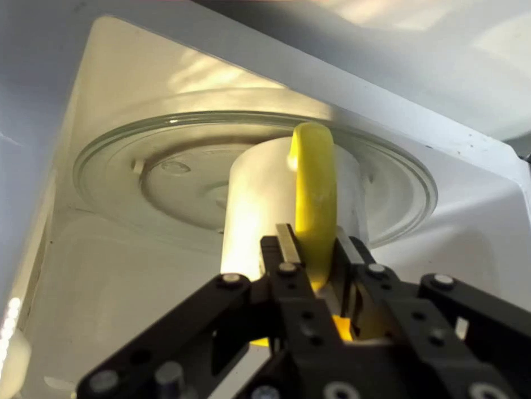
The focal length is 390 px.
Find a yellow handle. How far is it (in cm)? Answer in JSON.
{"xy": [312, 140], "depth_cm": 16.8}
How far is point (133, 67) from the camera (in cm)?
18.6
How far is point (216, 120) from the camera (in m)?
0.206
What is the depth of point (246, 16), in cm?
20.4
